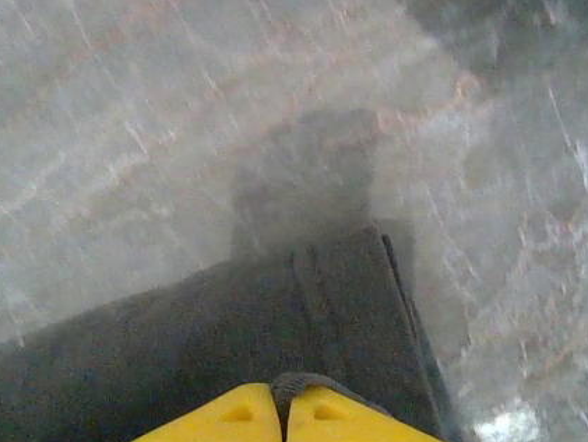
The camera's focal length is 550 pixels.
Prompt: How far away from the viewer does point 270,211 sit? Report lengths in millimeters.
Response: 153 mm

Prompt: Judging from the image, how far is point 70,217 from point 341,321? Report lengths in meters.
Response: 0.083 m

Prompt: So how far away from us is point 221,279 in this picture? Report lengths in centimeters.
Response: 15.7 cm

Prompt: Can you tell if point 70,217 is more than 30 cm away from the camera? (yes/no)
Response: no

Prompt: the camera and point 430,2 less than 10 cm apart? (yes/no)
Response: no

